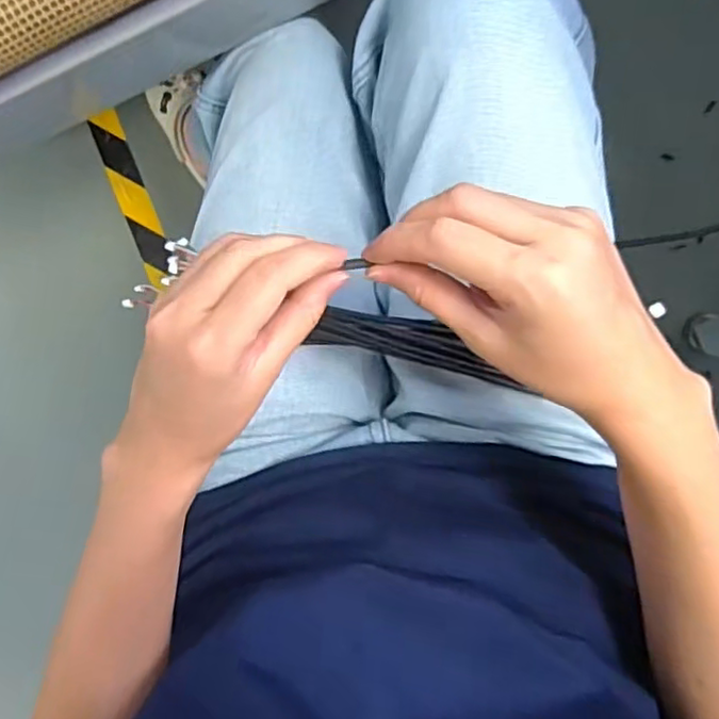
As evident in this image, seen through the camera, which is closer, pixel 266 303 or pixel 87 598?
pixel 266 303

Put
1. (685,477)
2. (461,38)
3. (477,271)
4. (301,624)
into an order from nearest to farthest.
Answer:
(477,271), (685,477), (301,624), (461,38)

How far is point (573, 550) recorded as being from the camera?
374 millimetres

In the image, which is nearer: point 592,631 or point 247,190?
point 592,631

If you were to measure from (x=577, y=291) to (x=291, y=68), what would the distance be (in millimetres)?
320

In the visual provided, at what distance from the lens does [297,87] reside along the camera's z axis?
1.546 feet

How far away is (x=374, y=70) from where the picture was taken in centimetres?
47.3

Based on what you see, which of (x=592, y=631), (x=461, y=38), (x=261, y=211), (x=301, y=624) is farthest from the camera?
(x=261, y=211)

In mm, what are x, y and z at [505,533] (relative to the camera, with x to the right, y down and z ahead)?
(71, 86, 380)

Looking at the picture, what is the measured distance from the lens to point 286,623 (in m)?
0.321

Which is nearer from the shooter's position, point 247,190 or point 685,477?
point 685,477

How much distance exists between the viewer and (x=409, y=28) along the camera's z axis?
419 millimetres

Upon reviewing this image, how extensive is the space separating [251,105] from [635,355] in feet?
1.065

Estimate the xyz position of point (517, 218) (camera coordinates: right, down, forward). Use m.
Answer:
(0.055, -0.052, 0.251)

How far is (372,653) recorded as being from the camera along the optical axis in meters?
0.319

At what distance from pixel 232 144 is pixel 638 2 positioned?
70.5 centimetres

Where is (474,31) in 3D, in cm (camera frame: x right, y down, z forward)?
(6.7, -19.7, 39.6)

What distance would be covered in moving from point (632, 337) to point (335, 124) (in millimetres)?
292

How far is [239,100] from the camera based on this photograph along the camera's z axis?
1.570 feet

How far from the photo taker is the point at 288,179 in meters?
0.457

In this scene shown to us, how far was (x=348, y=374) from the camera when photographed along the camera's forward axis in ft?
1.480

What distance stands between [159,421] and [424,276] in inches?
4.84

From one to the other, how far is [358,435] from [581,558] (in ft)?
0.438
